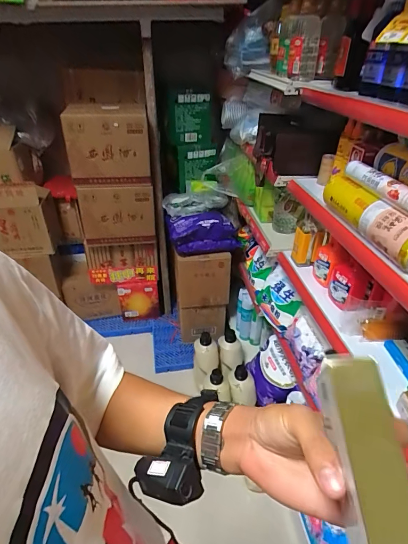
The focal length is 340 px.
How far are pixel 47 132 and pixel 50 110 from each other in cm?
11.2

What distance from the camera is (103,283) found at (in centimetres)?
209.7

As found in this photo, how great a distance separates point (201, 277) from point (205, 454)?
148.4 cm

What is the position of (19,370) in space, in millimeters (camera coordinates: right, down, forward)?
(-123, 66, 227)

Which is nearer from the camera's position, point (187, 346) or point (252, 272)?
point (252, 272)

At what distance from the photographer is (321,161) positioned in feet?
3.712

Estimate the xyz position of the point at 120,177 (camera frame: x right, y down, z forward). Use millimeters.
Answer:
(-402, -453, 1634)

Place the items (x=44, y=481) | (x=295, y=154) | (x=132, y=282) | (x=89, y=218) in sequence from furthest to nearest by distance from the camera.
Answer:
(x=132, y=282), (x=89, y=218), (x=295, y=154), (x=44, y=481)

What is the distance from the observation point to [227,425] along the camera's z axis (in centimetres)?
32.3

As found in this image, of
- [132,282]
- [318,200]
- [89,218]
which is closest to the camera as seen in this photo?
[318,200]

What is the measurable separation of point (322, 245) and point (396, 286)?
507 millimetres

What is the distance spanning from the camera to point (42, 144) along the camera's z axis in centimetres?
184.6

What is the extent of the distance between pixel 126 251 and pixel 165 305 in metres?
0.498

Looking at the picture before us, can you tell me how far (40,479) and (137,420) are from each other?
180 millimetres

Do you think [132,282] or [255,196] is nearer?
[255,196]

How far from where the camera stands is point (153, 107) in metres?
1.473

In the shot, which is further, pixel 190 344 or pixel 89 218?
pixel 190 344

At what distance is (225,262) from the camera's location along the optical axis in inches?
69.58

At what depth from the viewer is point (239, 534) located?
136.4 cm

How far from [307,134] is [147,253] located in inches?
45.25

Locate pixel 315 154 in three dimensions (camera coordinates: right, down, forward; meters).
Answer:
(0.368, -0.391, 1.129)

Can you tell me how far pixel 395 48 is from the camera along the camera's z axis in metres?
0.668

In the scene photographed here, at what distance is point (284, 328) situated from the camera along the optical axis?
4.765 ft
